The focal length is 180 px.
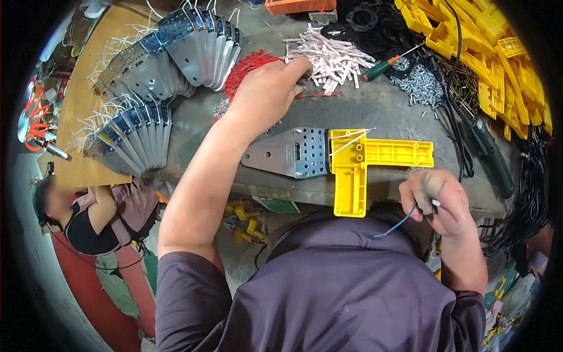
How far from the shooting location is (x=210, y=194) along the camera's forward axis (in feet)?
0.736

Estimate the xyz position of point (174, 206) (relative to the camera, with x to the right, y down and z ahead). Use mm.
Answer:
(-155, 32, 219)

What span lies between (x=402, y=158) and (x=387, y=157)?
2.3 cm

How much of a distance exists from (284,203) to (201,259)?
172 millimetres

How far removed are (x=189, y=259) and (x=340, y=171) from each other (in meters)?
0.244

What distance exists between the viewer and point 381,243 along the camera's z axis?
0.253 metres

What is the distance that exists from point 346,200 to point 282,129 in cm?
14.3

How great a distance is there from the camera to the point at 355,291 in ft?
0.515

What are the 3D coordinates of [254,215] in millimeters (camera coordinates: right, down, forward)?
(-190, 201, 1095)

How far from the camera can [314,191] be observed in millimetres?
263

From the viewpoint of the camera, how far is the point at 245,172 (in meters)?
0.285

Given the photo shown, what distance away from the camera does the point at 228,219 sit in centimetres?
116.9

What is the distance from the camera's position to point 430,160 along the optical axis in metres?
0.182

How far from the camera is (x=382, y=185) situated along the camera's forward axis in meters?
0.234

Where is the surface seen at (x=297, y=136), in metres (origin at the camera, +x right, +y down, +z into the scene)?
(0.018, -0.064, 0.242)

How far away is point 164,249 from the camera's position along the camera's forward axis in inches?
8.16

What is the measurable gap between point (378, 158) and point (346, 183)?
0.191 feet
